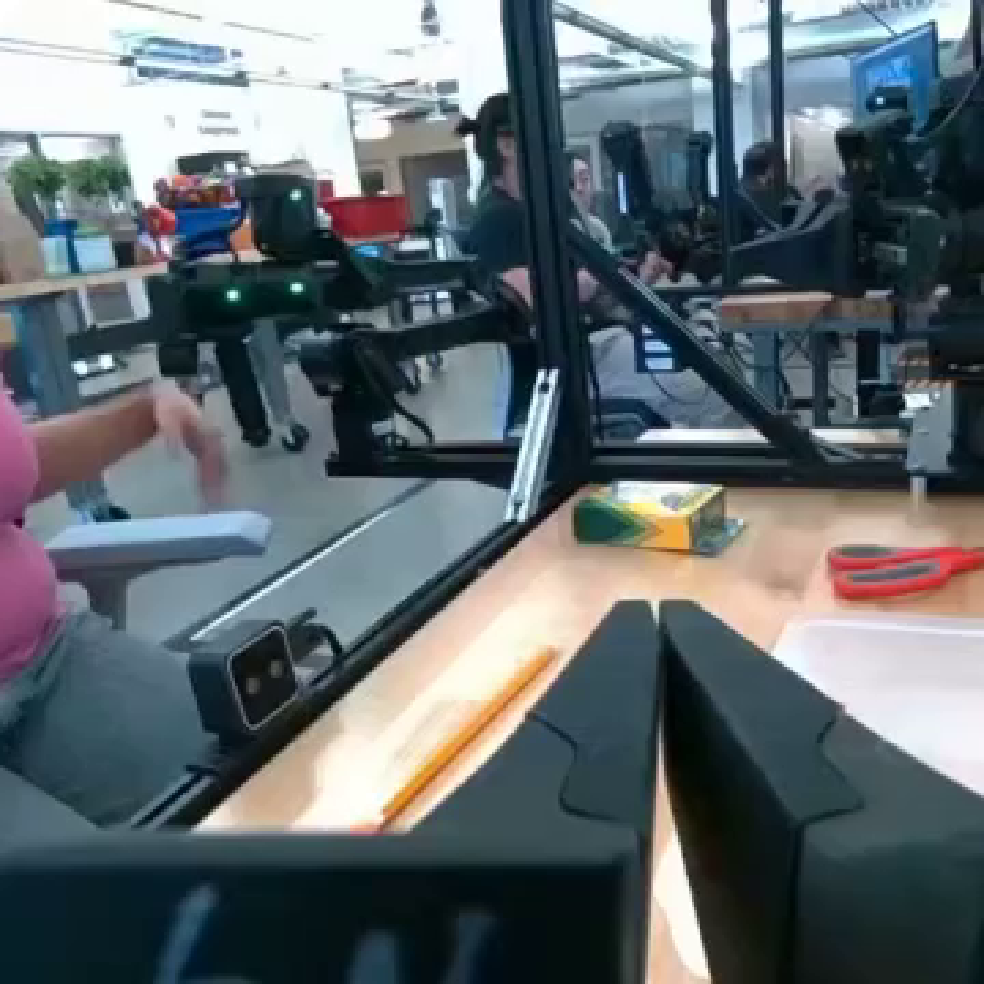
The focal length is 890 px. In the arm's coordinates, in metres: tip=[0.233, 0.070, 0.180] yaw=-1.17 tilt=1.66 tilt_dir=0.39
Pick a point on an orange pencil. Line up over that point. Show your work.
Orange pencil: at (455, 747)
Going straight down, the gripper lands: below the picture
Gap right in the picture ≈ -0.092 m
Gap up in the picture ≈ 0.281 m
Picture right, in the arm's axes = (cos(yaw), sin(yaw)) = (cos(-1.17), sin(-1.17)) = (0.390, -0.921)
Picture up, in the arm's axes = (-sin(yaw), cos(yaw)) = (0.921, 0.390)
Move = gap right × picture right + gap up × picture up = -0.092 × (0.390, -0.921) + 0.281 × (0.921, 0.390) = (0.223, 0.194) m
Target = tip + move = (0.233, 0.070) + (0.223, 0.194) = (0.456, 0.264) m
Length of the move = √(0.223² + 0.194²) = 0.296 m
Lined up already (within 0.02 m)? 0.296 ≥ 0.02, so no
